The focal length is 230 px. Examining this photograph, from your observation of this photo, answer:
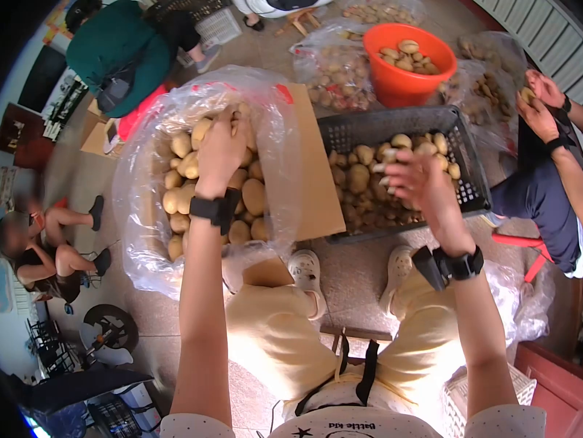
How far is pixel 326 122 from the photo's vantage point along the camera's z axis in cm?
57.9

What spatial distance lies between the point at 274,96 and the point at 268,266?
0.331 m

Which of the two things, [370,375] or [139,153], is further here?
[139,153]

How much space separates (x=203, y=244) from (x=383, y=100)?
0.914 meters

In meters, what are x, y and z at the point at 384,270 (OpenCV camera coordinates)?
(0.336, 0.184, 0.750)

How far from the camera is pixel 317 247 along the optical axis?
0.810 metres

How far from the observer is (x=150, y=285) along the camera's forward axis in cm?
41.5

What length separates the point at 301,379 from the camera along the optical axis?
37.0 centimetres

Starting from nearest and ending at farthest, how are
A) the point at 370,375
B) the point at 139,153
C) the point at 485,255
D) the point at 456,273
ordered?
the point at 456,273
the point at 370,375
the point at 139,153
the point at 485,255

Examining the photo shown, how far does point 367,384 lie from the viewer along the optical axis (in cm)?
34.6

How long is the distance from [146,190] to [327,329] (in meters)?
0.737

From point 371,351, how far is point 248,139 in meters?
0.565

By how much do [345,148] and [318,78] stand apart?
15.45 inches

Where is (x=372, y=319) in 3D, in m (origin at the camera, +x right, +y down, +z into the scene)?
(0.291, 0.367, 0.724)

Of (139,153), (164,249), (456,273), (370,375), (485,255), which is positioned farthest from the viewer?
(485,255)

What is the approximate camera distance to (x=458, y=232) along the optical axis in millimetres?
213

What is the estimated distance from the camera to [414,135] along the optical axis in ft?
2.229

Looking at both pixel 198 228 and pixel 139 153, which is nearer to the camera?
pixel 198 228

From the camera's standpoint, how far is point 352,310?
74.4 cm

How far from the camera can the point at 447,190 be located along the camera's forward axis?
0.224m

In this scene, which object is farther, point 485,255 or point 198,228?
point 485,255

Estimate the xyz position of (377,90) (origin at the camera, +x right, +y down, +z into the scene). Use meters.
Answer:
(0.339, -0.537, 0.765)

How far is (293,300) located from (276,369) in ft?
0.491
